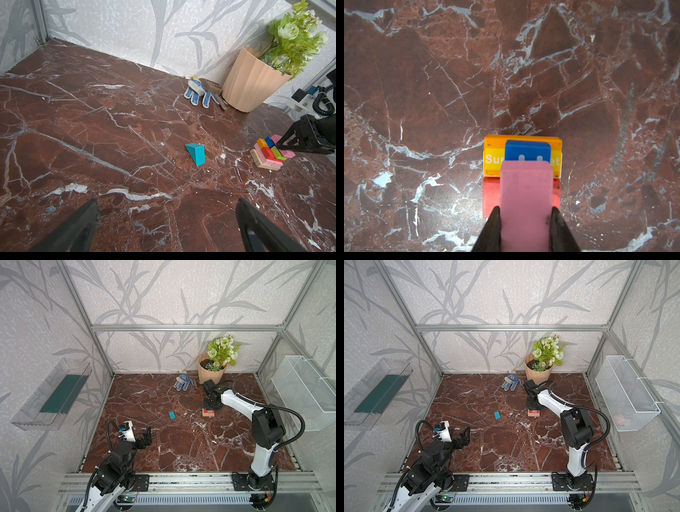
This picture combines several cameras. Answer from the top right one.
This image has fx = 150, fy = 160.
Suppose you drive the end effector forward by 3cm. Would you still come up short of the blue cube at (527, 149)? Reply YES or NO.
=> NO
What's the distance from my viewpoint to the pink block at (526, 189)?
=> 8.0cm
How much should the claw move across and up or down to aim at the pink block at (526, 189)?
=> 0.3cm right and 2.4cm up
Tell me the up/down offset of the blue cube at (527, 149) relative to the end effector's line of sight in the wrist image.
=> 3.1cm up
